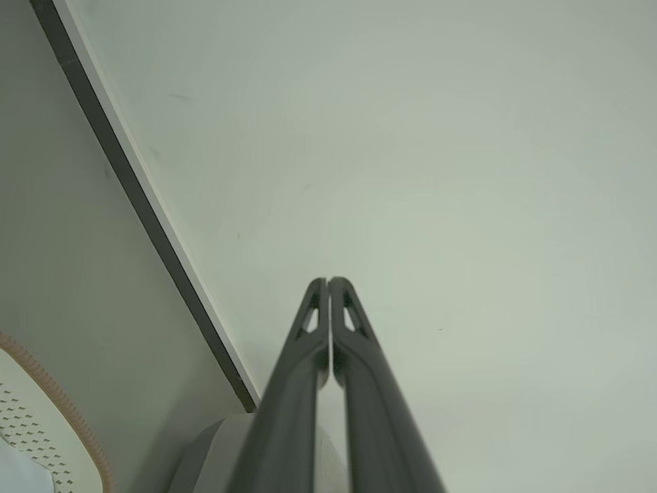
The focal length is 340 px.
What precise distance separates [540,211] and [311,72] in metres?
0.482

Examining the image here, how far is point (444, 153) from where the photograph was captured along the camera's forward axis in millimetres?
590

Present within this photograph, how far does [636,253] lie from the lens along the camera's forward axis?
0.642 m

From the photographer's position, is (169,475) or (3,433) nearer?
(3,433)

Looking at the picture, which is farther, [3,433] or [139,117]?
[139,117]

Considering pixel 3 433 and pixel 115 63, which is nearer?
pixel 3 433

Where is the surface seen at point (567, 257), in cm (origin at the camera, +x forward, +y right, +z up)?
(66.0, 47.6, -2.1)

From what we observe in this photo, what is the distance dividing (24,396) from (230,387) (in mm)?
645

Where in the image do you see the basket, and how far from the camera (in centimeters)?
(14, 403), 31.6 centimeters

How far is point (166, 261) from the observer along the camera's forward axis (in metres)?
0.732

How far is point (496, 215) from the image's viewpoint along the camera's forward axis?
2.080ft

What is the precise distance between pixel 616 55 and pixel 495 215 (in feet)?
0.969

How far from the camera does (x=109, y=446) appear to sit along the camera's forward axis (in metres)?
0.515

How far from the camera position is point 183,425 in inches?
27.55

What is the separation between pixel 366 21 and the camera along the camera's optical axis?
1.668ft

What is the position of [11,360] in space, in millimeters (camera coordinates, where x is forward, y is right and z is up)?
(293, -303, -108)

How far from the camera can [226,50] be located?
0.537m

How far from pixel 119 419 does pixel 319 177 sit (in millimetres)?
559
